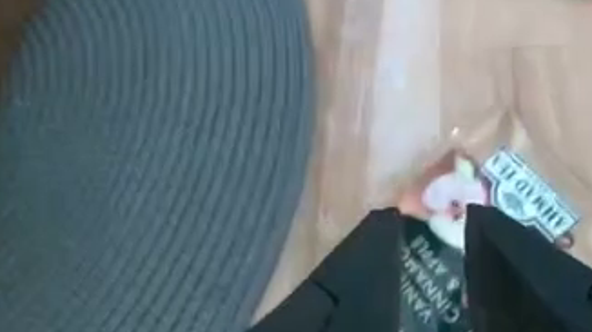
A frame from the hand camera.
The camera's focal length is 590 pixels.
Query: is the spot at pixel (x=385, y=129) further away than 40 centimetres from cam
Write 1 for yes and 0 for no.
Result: 0
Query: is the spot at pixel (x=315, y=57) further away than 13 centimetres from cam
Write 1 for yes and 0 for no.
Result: 1
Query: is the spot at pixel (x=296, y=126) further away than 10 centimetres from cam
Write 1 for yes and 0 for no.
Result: 1
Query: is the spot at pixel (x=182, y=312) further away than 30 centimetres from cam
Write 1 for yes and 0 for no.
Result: 0
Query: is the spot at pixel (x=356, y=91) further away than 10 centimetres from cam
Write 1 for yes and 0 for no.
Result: 1
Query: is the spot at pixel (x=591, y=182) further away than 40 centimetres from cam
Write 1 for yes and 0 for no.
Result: 0
